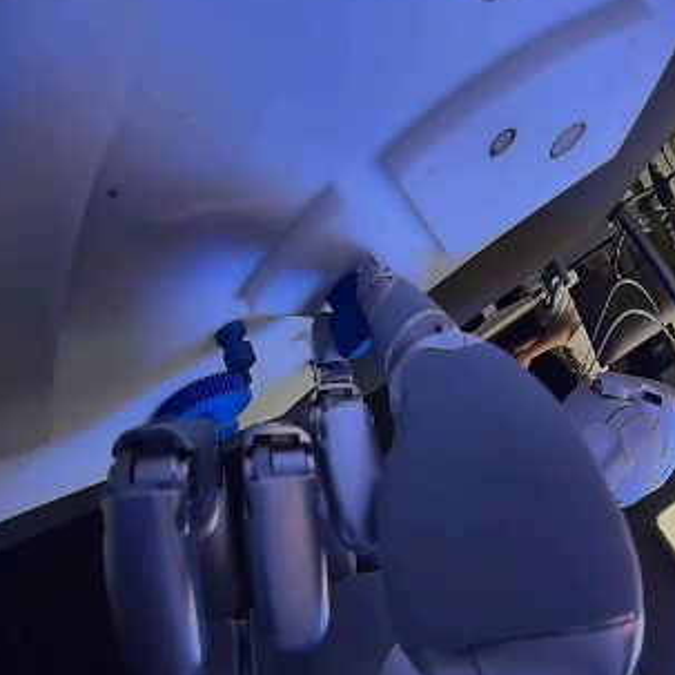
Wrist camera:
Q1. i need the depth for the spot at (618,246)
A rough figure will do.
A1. Around 923 mm

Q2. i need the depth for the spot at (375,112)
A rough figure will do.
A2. Around 76 mm

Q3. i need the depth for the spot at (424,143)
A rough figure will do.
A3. Around 86 mm

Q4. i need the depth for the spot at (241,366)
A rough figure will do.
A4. Around 129 mm

